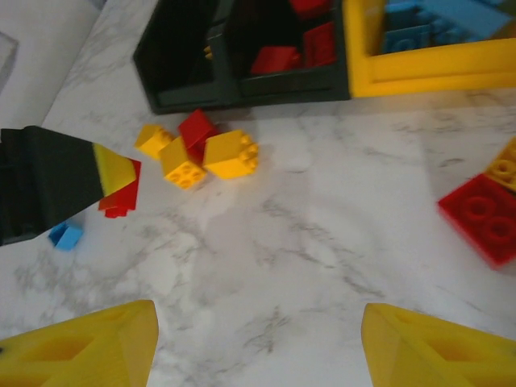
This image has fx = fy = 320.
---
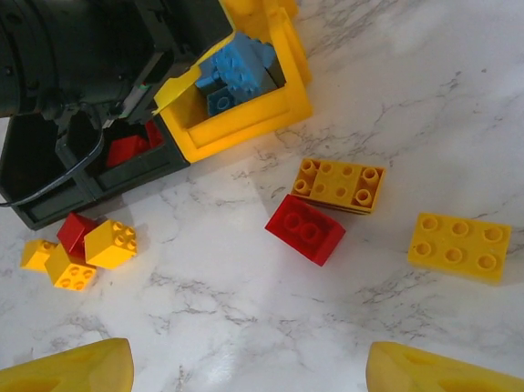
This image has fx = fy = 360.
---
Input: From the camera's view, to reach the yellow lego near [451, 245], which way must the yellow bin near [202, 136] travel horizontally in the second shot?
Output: right
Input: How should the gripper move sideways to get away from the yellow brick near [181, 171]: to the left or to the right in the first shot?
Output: right
